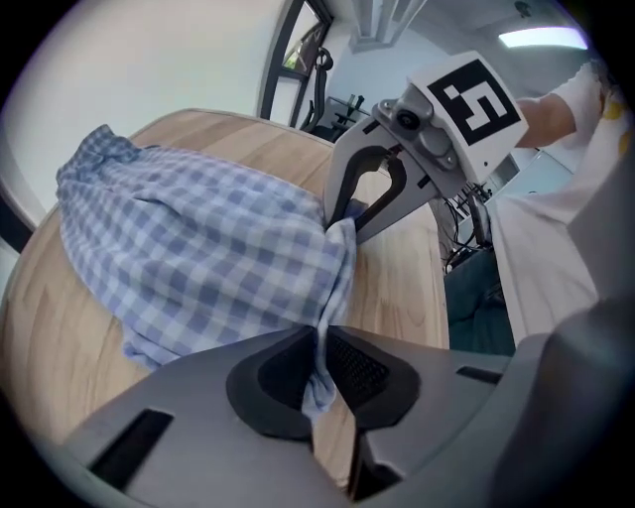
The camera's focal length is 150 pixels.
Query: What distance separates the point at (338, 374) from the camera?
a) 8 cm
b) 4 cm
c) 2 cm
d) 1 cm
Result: a
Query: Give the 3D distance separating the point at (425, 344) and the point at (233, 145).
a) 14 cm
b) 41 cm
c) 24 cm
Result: b
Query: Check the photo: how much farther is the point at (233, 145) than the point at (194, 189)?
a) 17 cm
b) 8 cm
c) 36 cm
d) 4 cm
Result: b
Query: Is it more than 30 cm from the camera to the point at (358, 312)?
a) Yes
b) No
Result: b
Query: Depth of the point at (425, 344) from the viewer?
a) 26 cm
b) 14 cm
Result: b
